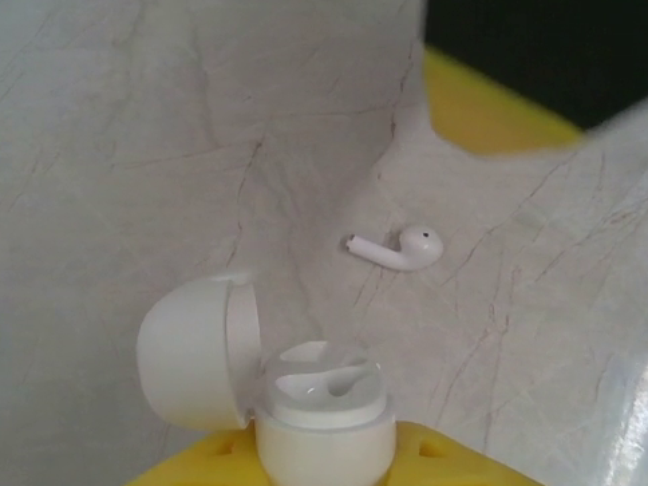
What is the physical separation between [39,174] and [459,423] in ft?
0.595

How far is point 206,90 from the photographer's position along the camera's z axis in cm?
22.1

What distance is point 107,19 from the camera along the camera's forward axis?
238 mm

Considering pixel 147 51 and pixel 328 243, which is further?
pixel 147 51

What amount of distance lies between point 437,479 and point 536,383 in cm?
12.0

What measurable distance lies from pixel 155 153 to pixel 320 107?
0.068 m

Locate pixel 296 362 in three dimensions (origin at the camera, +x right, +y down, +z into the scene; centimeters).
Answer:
(-0.4, 1.8, 7.8)

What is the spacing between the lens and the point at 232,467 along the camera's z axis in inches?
2.73

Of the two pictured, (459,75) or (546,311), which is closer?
(459,75)

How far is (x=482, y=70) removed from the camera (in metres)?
0.095

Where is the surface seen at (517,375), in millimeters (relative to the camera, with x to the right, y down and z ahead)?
(64, 44, 172)

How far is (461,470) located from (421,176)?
14.7cm

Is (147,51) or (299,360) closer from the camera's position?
(299,360)

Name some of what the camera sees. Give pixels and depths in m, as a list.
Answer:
- white charging case [321, 409]: 0.066 m
- worktop [106, 113]: 0.217 m

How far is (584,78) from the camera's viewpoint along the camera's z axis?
8.8 centimetres

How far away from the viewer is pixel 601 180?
0.201 meters

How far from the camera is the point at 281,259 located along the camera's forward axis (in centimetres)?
19.0

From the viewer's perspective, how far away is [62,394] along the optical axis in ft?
0.565
